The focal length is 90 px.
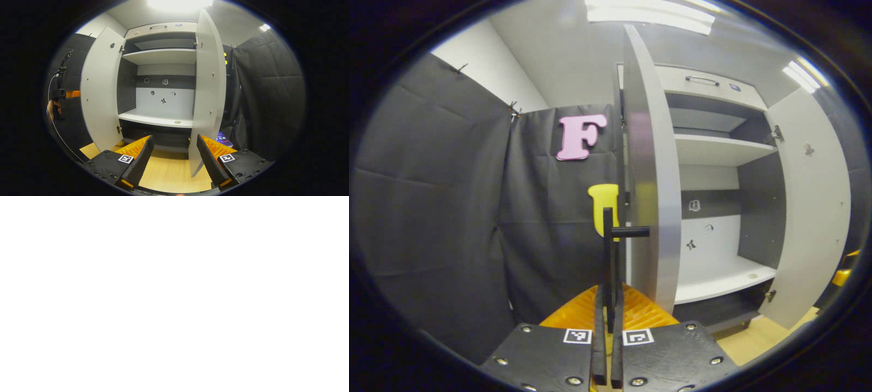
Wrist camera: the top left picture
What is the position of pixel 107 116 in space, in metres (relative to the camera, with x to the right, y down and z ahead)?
(-0.388, 0.110, 0.382)

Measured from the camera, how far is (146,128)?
27.40 inches

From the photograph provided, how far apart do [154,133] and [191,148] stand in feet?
1.194

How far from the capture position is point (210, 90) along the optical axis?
0.700 feet

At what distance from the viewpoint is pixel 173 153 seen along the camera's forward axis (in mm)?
544

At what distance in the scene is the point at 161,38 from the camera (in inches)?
17.80

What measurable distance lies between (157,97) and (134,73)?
0.306 meters

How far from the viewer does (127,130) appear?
0.575 meters

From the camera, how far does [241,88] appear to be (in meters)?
0.812

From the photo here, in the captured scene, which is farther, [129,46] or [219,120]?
[129,46]

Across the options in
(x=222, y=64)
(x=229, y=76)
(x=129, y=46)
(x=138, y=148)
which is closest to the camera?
(x=138, y=148)

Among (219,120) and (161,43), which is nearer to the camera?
(219,120)

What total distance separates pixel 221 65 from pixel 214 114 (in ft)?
0.383

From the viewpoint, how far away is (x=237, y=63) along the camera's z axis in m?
0.815

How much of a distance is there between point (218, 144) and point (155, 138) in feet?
1.921

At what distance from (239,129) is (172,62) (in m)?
1.091

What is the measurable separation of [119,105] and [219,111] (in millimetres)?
578

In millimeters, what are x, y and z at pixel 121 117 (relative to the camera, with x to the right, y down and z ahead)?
(-345, 127, 476)

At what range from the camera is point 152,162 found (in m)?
0.441

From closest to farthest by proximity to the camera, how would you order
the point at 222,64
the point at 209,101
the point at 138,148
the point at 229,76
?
1. the point at 138,148
2. the point at 222,64
3. the point at 209,101
4. the point at 229,76

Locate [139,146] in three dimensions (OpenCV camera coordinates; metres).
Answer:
(-0.050, 0.075, 0.101)

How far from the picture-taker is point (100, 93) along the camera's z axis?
336 mm

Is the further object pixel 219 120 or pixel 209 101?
pixel 209 101
